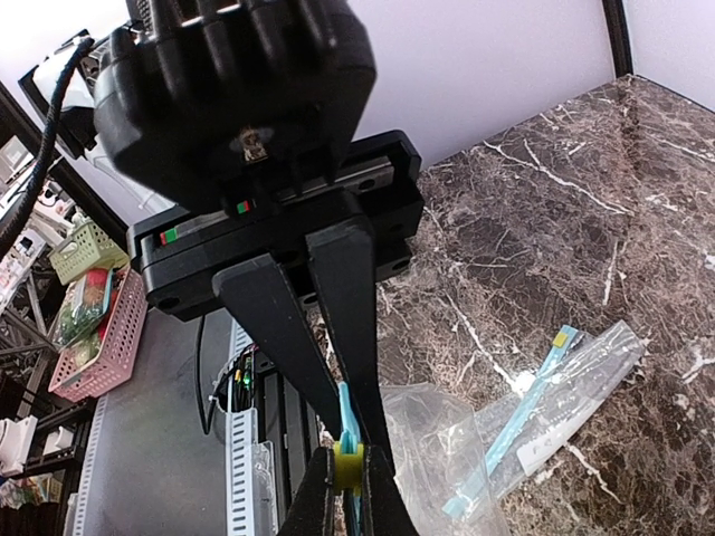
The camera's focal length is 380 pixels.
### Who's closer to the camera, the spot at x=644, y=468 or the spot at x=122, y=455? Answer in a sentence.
Comparing the spot at x=644, y=468 with the spot at x=122, y=455, the nearer to the camera is the spot at x=644, y=468.

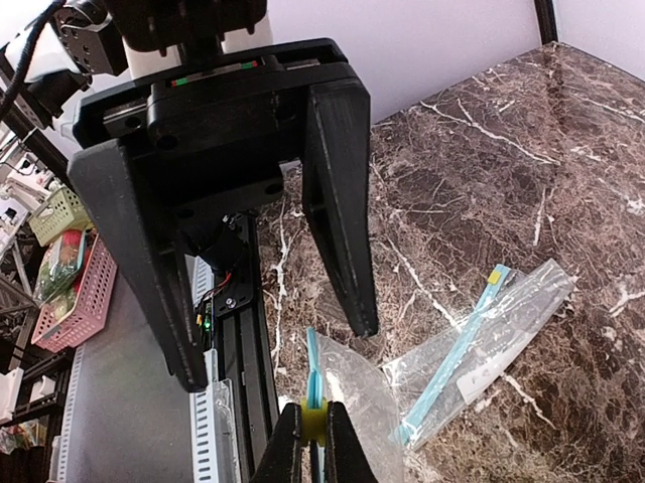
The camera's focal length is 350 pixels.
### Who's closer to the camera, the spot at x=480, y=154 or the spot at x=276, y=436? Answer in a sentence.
Comparing the spot at x=480, y=154 with the spot at x=276, y=436, the nearer to the camera is the spot at x=276, y=436.

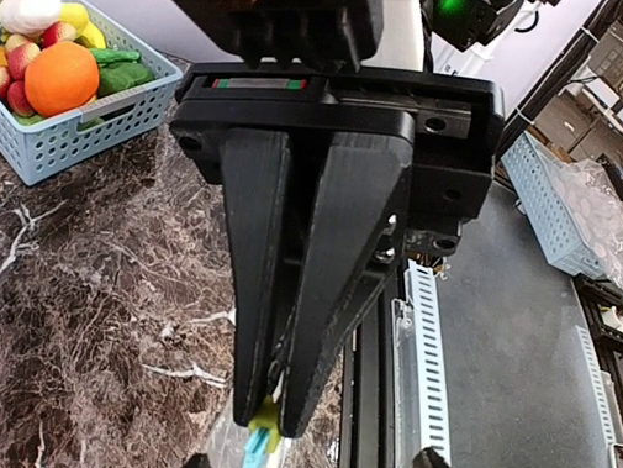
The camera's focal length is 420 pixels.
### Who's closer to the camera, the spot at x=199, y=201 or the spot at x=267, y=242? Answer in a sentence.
Comparing the spot at x=199, y=201 with the spot at x=267, y=242, the nearer to the camera is the spot at x=267, y=242.

